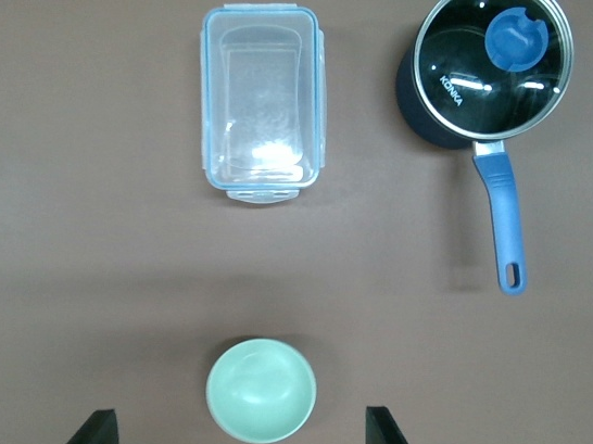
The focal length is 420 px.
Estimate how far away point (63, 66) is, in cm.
53.3
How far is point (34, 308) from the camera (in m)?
0.564
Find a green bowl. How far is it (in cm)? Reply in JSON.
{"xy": [261, 384], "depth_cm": 56.7}
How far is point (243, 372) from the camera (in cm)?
56.0
